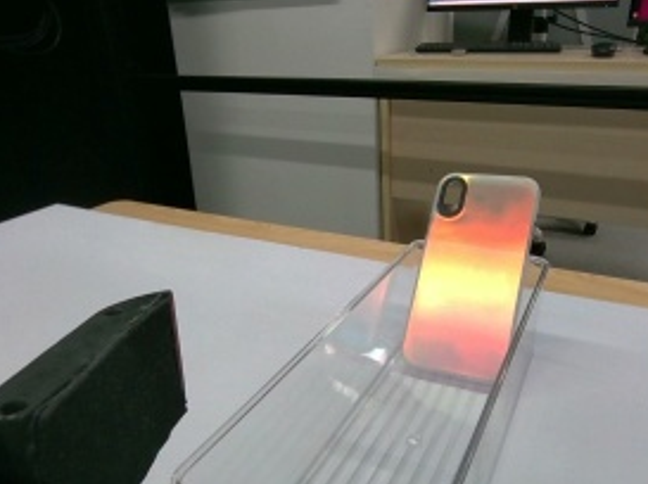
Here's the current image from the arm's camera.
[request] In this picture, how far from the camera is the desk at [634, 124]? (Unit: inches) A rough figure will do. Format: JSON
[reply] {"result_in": 51}
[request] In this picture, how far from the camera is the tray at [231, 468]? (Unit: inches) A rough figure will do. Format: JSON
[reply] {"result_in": 9}
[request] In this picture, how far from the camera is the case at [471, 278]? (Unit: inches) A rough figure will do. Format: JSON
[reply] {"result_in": 14}
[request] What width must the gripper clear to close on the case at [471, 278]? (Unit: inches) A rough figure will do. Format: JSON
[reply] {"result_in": 3}
